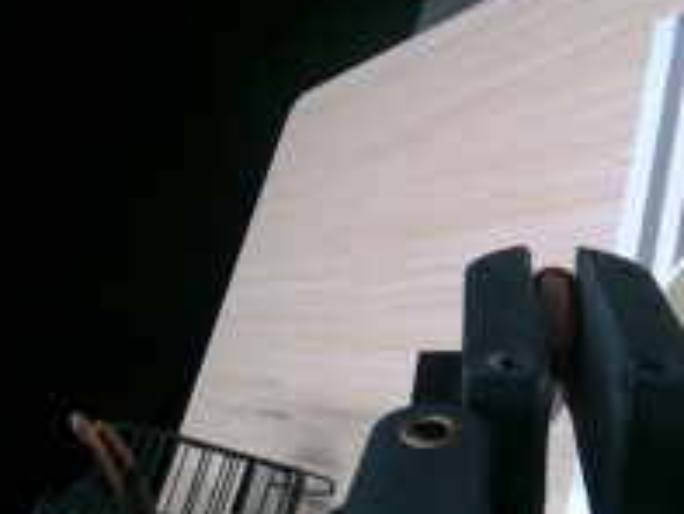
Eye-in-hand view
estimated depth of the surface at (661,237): 13.7 in
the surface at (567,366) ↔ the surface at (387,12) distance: 65.4 in
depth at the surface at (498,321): 3.4 in
